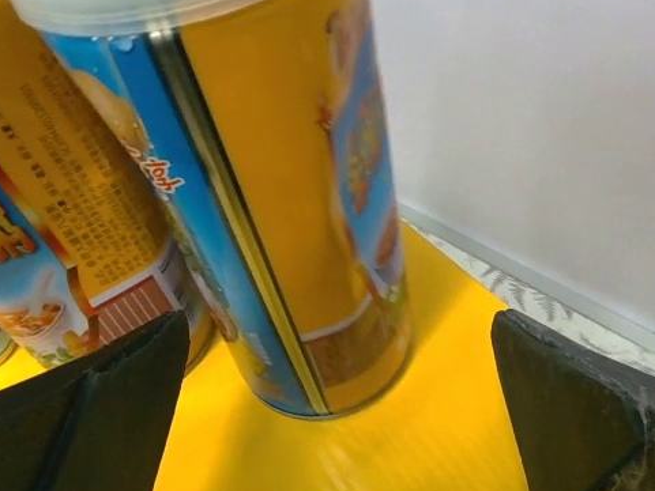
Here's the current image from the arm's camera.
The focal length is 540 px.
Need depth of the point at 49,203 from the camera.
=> 140mm
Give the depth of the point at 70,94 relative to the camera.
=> 131mm
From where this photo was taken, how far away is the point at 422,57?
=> 564mm
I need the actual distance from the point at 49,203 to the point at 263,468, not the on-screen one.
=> 100mm
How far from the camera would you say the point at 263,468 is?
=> 167mm
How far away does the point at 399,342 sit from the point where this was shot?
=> 169mm
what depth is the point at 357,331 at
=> 147mm
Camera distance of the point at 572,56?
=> 435mm
